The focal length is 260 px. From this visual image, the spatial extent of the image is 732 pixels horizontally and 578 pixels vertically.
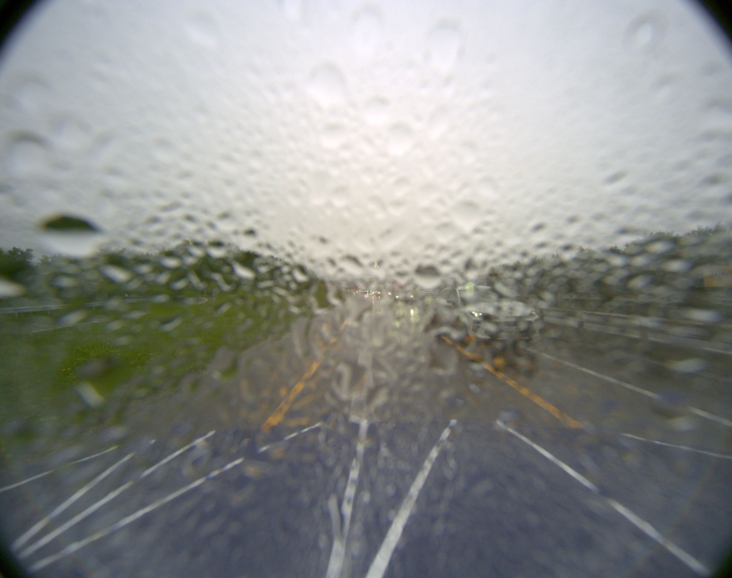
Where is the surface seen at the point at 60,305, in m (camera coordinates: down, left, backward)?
(1.11, 24.97, -20.91)

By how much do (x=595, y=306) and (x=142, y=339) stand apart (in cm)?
2204

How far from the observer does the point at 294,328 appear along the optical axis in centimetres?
1200

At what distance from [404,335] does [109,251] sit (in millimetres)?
82096

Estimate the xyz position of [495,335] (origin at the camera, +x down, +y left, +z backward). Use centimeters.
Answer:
(116, -342, -688)

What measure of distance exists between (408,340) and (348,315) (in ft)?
29.1

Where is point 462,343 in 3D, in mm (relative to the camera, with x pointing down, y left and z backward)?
(1534, -2831, -7633)

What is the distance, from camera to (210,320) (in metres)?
14.1

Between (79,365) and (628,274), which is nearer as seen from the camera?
(79,365)

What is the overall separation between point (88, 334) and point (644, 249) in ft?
176

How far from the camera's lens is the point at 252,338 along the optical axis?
8477 millimetres

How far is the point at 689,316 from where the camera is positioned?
34.3ft

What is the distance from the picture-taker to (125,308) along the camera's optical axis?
78.7 feet

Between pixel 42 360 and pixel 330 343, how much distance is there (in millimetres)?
7346

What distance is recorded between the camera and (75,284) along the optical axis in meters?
23.1

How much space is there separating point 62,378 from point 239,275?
65468mm

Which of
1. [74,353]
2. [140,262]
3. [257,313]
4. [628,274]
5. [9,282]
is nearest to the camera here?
[74,353]

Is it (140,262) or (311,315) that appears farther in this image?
(140,262)

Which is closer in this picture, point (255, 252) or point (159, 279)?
point (159, 279)

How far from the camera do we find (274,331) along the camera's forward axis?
33.9 ft

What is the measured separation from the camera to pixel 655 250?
33.8m

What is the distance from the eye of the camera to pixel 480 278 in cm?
2208

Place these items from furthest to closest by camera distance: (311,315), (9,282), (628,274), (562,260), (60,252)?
(562,260) → (628,274) → (60,252) → (9,282) → (311,315)
